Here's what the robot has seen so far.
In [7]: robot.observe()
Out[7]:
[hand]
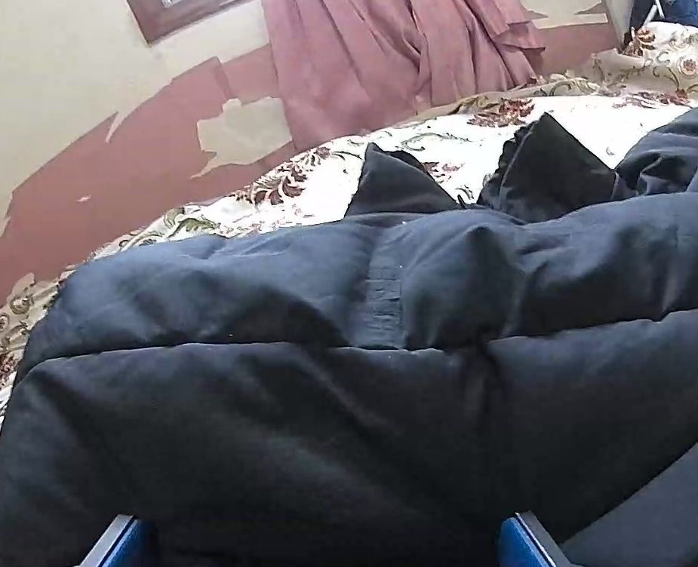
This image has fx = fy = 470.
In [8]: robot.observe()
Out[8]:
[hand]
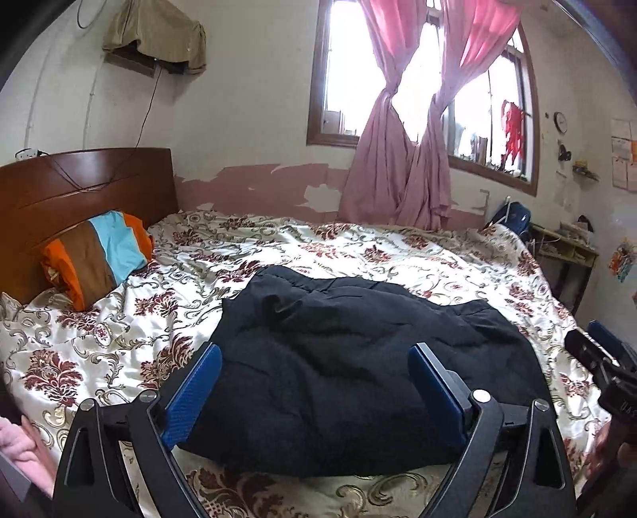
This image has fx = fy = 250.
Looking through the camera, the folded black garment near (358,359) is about 261 mm away.
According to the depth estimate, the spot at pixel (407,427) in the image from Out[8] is 201 mm from the camera.
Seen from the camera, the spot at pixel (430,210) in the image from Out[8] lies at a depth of 1314 mm.
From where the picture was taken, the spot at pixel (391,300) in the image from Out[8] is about 339 mm away.
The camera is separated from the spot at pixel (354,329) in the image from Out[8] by 294 mm.
